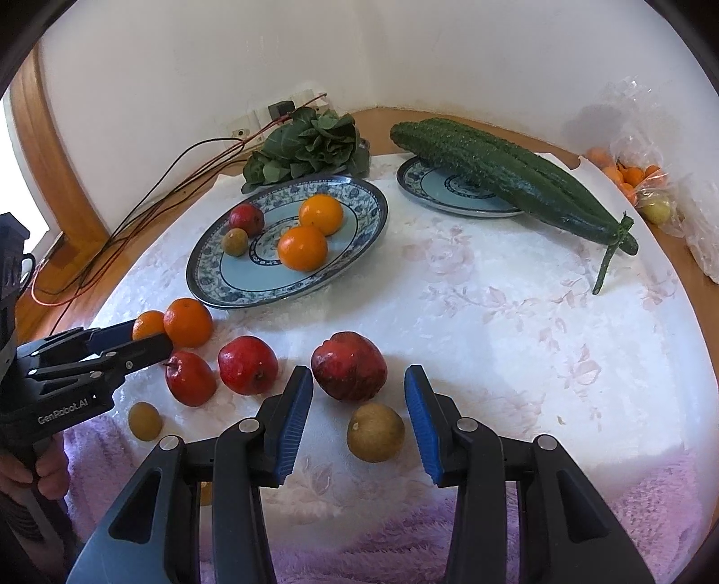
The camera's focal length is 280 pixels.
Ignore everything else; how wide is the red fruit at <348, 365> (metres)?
0.03

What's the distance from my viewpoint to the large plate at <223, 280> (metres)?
0.20

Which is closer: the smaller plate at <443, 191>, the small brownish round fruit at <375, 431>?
small brownish round fruit

